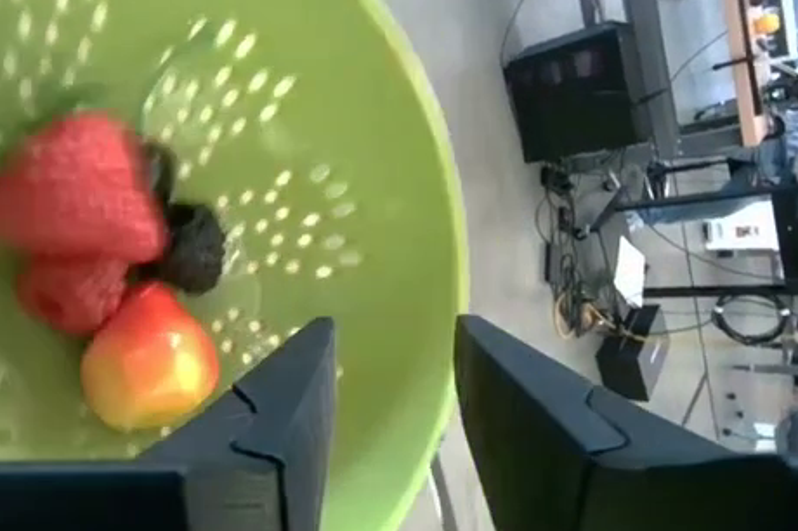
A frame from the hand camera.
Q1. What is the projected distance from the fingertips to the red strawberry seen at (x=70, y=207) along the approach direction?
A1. 12 millimetres

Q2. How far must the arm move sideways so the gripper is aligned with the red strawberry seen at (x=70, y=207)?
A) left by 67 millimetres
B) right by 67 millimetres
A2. A

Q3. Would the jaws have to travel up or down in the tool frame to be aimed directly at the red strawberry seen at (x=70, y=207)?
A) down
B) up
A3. B

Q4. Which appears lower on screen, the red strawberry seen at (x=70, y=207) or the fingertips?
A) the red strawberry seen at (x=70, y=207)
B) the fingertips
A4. B

